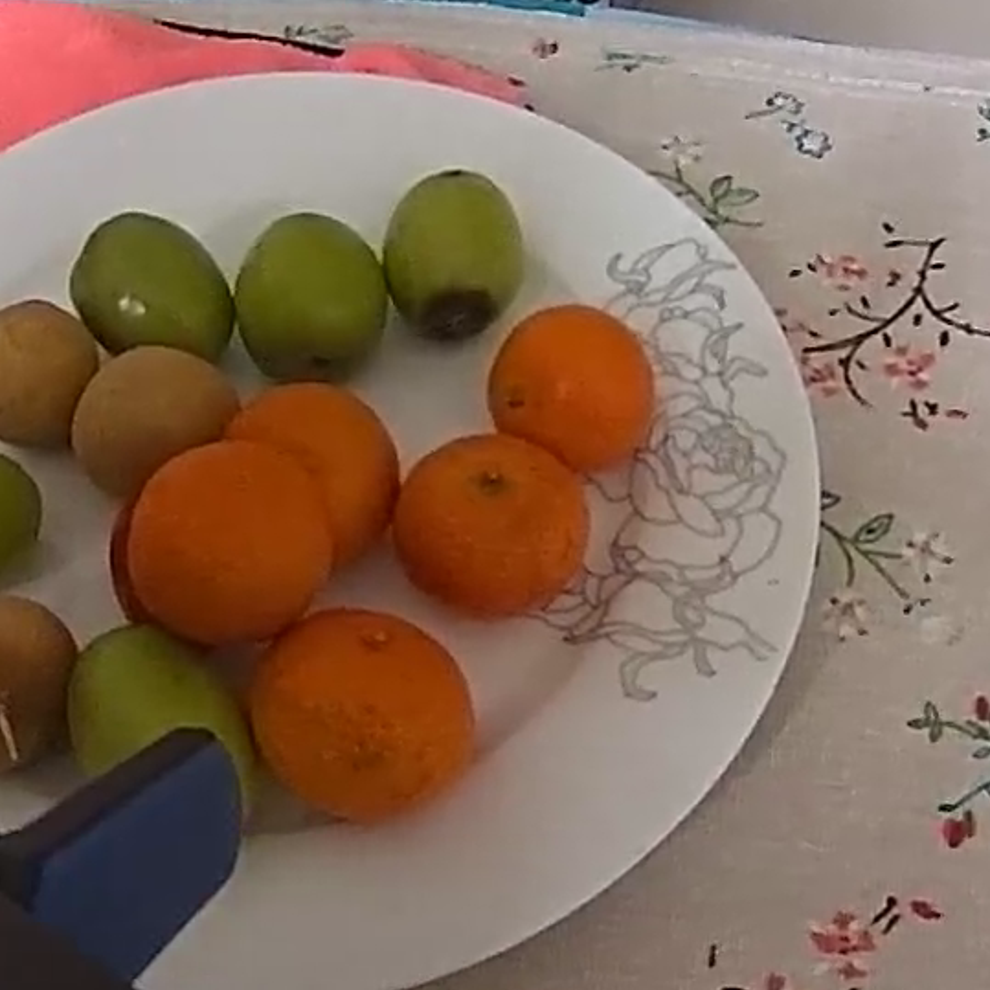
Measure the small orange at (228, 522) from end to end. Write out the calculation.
Physical size ≈ 3.1 cm
Opposite edges: (228, 441), (228, 643)
Size in pixels = 643 - 441 = 202 px
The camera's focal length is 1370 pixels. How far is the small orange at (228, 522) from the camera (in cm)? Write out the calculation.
Distance = focal length * physical size / size in pixels = 1370 * 3.1 / 202 = 21.0 cm
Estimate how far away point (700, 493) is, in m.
0.247
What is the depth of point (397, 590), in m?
0.233
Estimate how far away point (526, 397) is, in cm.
23.7
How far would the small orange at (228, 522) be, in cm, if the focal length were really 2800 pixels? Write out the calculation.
Distance = focal length * physical size / size in pixels = 2800 * 3.1 / 202 = 43.0 cm
